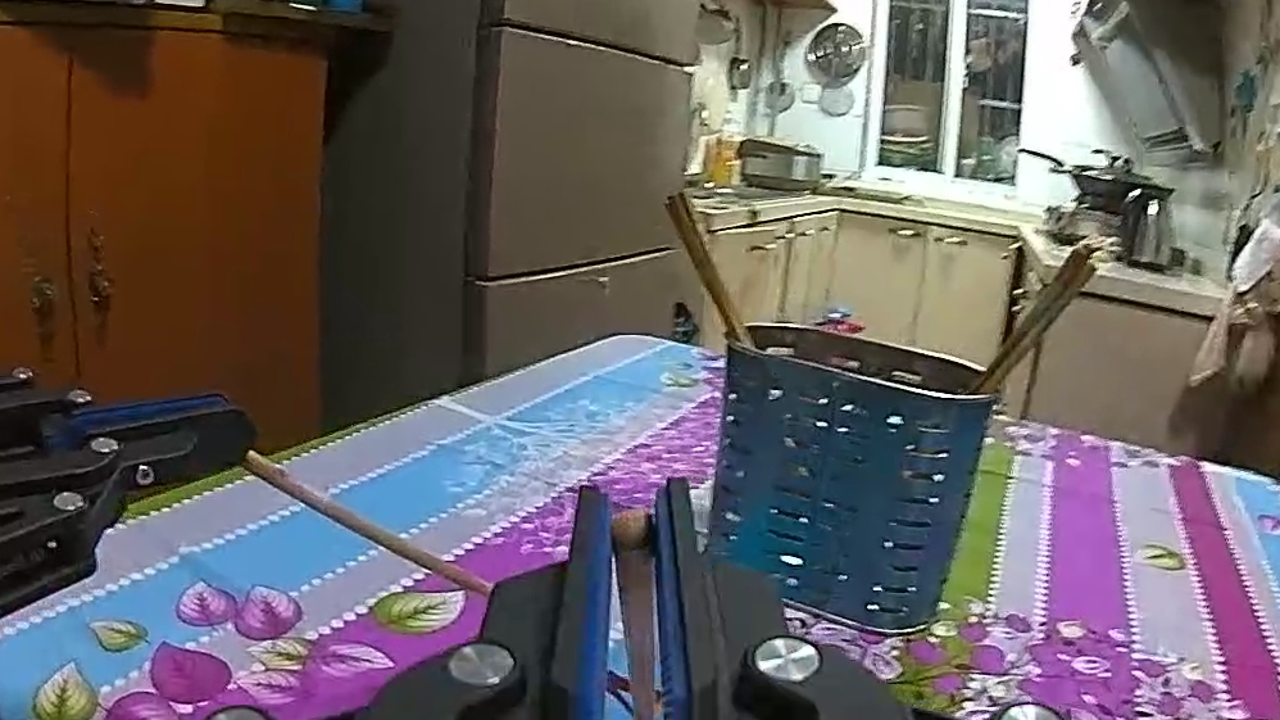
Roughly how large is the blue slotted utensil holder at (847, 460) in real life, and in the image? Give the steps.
Actual span ~ 15.9 cm
Edge pixels: (811, 609), (869, 341)
Apparent span = sqrt((869 - 811)**2 + (609 - 341)**2) = 274 px
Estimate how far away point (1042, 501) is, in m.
0.56
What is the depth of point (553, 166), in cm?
114.8
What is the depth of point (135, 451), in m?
0.17
